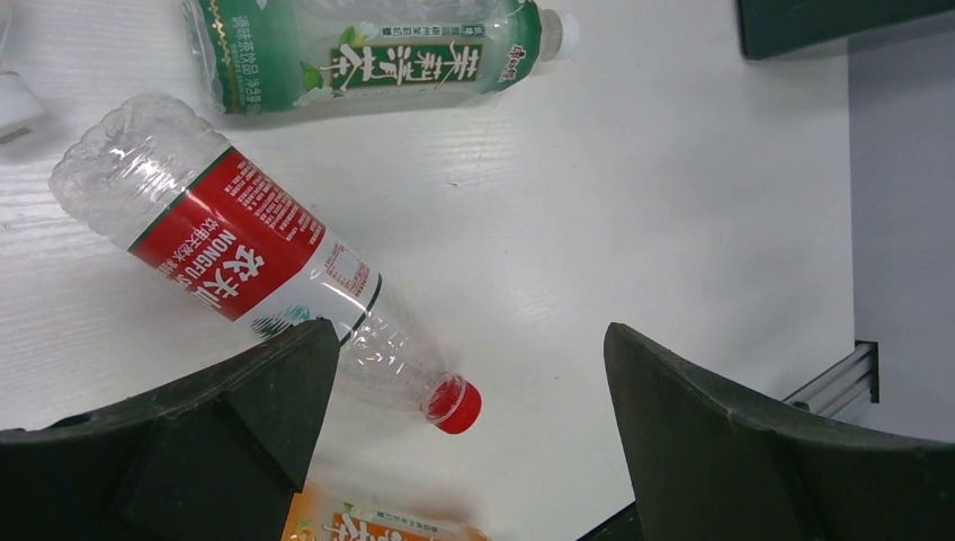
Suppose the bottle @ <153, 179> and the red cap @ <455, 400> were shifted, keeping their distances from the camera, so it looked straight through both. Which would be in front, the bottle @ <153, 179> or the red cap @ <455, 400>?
the bottle

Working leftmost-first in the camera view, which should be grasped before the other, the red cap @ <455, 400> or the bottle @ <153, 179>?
the bottle

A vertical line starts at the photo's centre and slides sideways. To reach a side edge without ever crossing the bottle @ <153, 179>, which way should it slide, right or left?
right

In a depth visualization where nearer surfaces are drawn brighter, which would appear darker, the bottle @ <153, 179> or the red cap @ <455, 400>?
the red cap

